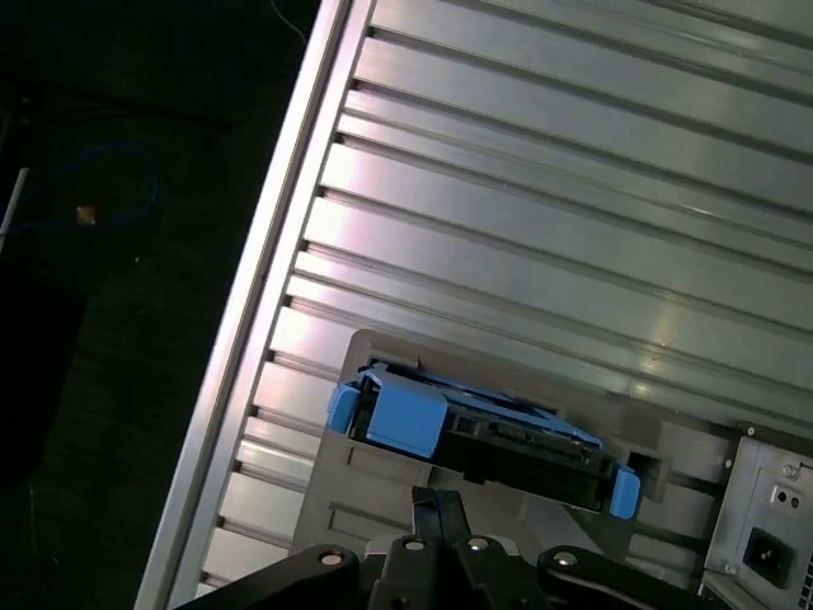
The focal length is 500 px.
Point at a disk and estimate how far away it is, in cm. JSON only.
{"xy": [496, 432], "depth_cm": 19.0}
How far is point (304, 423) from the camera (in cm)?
34.4
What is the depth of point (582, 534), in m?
0.249
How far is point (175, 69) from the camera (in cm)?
115.8
